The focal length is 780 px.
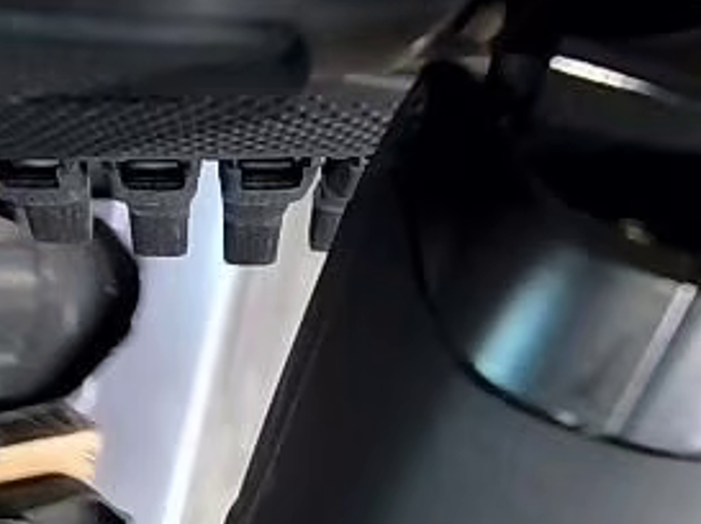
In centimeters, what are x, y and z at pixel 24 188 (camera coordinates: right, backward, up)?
(-6.4, -14.4, 1.4)

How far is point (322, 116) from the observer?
3.56 inches

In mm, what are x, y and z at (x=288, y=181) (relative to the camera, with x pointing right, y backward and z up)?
(-11, -138, 14)

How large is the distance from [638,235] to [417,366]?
0.02m

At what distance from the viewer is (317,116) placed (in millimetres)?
90

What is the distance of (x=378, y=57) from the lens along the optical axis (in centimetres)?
6.0

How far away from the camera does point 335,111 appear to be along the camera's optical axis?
9.0 cm

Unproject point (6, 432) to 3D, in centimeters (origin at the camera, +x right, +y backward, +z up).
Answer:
(-19.4, -40.8, -9.7)

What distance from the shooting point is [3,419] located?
41.3cm

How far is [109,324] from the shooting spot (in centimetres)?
46.7

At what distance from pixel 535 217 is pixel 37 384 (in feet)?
1.42

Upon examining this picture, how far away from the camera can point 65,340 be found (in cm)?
44.0

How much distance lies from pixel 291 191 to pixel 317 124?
0.160 ft

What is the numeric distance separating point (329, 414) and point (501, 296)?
0.02 m

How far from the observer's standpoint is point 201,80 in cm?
6.2

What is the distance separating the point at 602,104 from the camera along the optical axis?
0.05 m

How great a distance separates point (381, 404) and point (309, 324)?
0.036 feet
